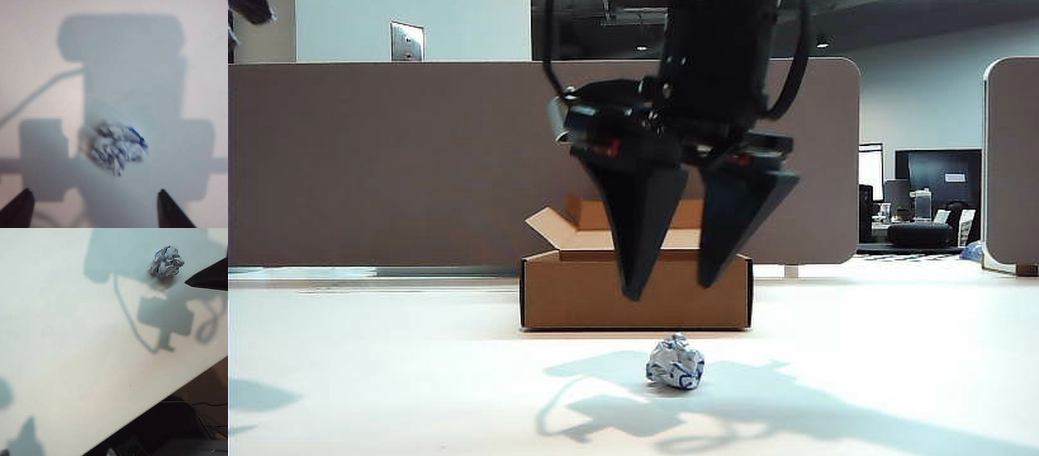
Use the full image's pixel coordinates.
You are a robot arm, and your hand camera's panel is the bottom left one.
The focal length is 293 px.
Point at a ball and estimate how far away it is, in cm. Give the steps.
Pixel: (167, 261)
Endpoints: (154, 258), (179, 268)
Apparent size = sqrt((179 - 154)^2 + (268 - 258)^2) = 27 px
Physical size: about 3.0 cm
Distance from the camera = focal length * physical size / apparent size = 293 * 3.0 / 27 = 32.6 cm
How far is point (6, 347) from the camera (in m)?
0.297
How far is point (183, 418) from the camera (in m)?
0.976
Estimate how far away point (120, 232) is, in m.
0.345
